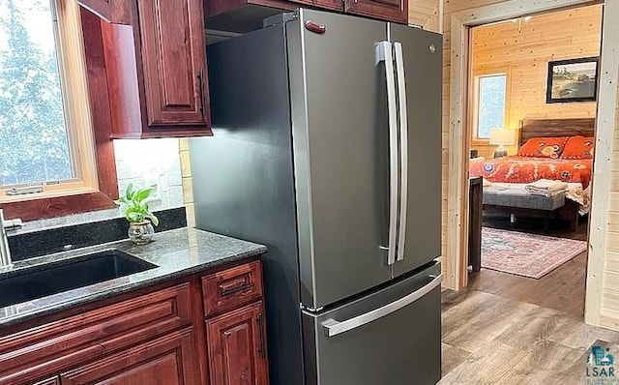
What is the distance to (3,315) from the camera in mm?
1180

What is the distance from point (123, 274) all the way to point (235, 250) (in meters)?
0.50

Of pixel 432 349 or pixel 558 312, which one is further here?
pixel 558 312

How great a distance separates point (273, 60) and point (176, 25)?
0.41 m

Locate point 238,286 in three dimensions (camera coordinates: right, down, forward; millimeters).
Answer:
(-268, 356, 1675)

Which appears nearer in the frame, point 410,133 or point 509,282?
point 410,133

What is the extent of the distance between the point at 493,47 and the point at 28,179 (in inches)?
294

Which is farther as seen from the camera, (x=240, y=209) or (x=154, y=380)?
(x=240, y=209)

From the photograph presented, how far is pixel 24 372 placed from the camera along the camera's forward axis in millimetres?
1217

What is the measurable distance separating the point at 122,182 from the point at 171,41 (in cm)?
70

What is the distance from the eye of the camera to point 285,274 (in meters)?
1.72

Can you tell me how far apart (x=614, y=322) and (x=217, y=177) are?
2625mm

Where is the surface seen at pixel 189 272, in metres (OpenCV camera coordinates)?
(-0.41, 0.27, 1.52)

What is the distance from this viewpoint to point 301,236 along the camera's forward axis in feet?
5.29

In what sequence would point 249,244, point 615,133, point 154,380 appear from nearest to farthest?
point 154,380 → point 249,244 → point 615,133

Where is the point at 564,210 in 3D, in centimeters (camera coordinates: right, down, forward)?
(298, 21, 520)

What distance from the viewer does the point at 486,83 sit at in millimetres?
7727

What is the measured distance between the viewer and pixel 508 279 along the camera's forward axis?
3.76 meters

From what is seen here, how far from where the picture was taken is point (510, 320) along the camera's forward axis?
3.01 m

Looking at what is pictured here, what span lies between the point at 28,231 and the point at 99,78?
68 cm

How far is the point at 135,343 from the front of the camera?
4.69 ft

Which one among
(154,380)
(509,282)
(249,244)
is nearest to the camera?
(154,380)

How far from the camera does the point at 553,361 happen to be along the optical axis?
8.15ft
